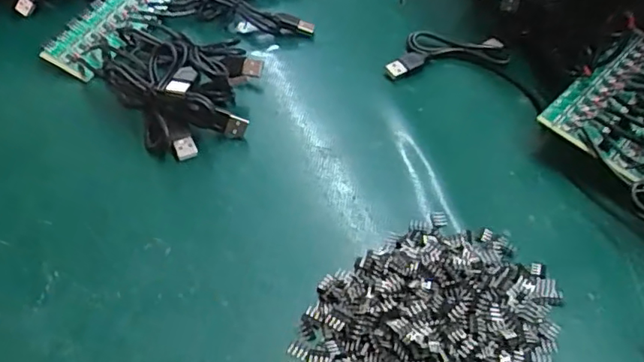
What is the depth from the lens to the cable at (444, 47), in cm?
41.8
